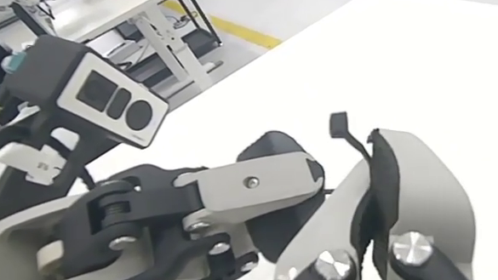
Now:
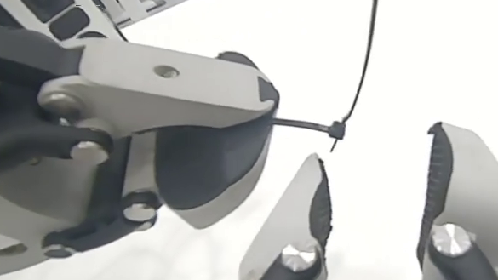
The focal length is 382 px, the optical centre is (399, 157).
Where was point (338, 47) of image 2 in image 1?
[378, 93]
